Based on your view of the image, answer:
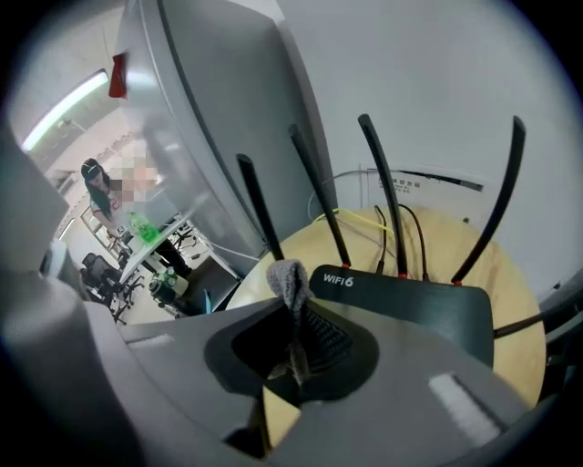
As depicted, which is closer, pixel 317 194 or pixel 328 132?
pixel 317 194

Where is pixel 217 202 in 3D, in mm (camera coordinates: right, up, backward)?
(-155, 58, -257)

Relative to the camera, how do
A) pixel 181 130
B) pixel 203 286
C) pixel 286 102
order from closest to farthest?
1. pixel 181 130
2. pixel 286 102
3. pixel 203 286

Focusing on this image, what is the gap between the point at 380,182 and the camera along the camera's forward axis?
0.32m

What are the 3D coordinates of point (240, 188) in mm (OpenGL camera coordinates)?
(-118, 95, -292)

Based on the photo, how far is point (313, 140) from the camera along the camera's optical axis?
0.55 meters

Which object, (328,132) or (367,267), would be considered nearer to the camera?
(367,267)

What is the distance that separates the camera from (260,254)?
0.36 metres

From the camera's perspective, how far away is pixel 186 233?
7.678 feet

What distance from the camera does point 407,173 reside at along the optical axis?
0.25m

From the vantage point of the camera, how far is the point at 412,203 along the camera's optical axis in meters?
0.28

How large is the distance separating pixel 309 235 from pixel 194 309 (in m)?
0.63

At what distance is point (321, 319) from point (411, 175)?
0.36 metres

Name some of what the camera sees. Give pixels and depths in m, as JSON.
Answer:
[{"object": "small grey cloth", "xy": [289, 282], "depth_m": 0.098}, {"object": "router", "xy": [411, 306], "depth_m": 0.112}]

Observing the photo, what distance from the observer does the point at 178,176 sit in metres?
0.28

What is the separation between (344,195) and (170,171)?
0.53 meters

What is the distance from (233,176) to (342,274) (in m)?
0.28

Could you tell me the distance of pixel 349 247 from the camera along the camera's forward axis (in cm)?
25.8
